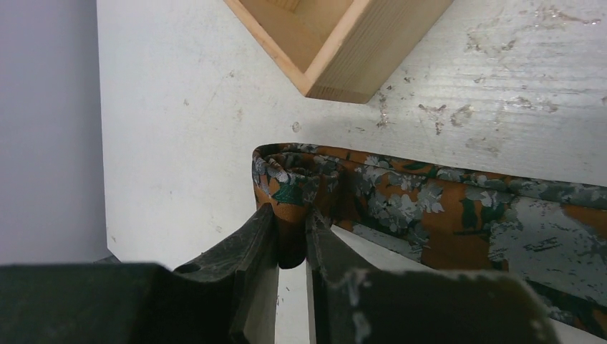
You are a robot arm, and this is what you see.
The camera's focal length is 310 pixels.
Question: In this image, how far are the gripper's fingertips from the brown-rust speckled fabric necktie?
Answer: around 3.0 inches

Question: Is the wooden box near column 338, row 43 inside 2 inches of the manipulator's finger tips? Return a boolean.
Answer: false

